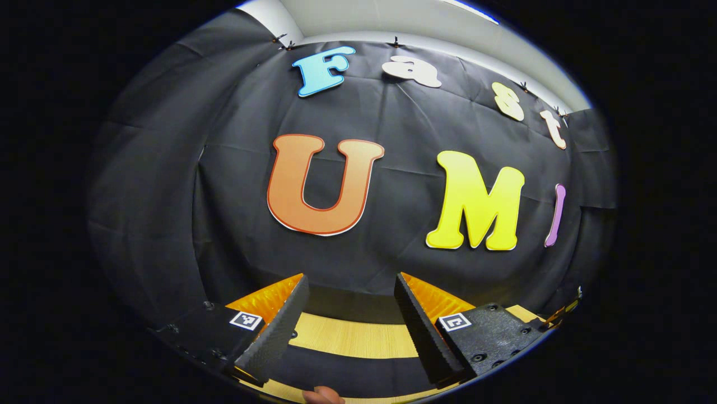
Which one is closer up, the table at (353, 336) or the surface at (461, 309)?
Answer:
surface at (461, 309)
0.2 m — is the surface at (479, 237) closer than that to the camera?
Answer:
No
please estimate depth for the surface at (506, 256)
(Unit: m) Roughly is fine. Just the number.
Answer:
0.42
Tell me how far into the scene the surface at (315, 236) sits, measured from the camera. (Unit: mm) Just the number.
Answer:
438
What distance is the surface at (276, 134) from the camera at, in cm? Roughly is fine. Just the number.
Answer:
47
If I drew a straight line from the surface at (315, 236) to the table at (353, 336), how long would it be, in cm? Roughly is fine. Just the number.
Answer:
38
